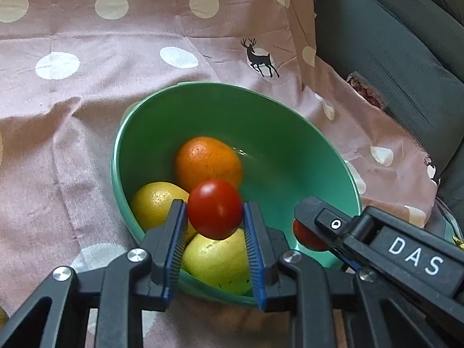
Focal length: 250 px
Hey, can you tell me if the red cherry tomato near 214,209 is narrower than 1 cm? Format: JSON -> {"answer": false}
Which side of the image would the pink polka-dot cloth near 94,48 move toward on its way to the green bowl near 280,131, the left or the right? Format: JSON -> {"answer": "right"}
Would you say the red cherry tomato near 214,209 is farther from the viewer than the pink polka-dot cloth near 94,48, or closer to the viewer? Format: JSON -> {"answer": "closer"}
